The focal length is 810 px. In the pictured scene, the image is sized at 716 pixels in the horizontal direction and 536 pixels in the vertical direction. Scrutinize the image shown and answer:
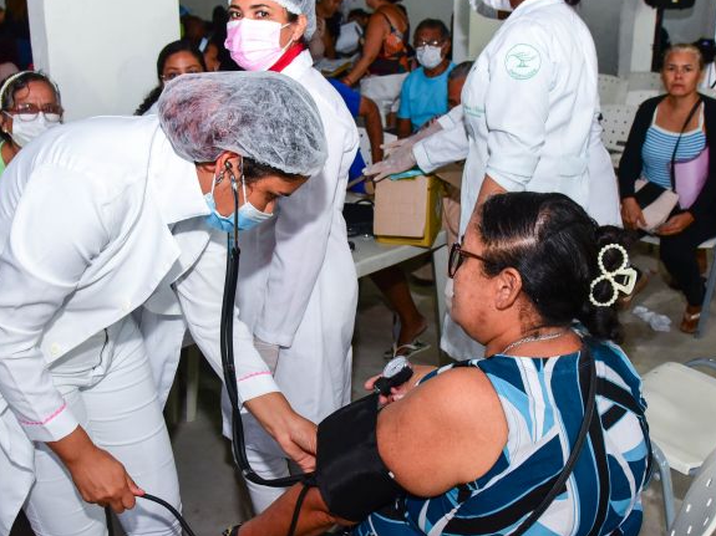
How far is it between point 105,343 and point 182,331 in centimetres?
35

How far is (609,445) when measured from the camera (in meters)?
1.27

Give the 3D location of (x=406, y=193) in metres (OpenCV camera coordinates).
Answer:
(0.17, -0.27, 2.93)

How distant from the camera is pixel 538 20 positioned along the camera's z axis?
7.13 feet

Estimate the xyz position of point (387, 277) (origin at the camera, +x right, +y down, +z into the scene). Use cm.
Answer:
(13, 4, 359)

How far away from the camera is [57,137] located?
131 cm

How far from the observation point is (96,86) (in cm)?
295

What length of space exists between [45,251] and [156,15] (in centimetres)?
217

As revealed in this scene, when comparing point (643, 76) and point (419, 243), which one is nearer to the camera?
point (419, 243)

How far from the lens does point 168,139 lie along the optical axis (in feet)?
4.40

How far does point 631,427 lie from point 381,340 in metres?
2.57

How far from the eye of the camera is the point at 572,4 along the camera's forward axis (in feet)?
7.87

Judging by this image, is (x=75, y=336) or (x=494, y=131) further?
(x=494, y=131)

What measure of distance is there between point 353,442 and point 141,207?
1.73ft

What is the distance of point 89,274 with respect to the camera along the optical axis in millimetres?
1342

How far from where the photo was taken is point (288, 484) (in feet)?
4.83

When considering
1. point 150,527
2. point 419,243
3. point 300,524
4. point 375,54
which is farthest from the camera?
point 375,54

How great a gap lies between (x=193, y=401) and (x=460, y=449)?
6.86 ft

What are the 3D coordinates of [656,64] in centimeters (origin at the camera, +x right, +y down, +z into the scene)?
(300, -206, 824)

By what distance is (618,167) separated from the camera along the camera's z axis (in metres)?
4.27

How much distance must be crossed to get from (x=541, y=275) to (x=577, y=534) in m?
0.39

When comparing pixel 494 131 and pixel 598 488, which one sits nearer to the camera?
pixel 598 488

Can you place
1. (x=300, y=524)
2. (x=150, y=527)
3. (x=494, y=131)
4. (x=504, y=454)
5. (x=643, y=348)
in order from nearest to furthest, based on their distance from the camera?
1. (x=504, y=454)
2. (x=300, y=524)
3. (x=150, y=527)
4. (x=494, y=131)
5. (x=643, y=348)
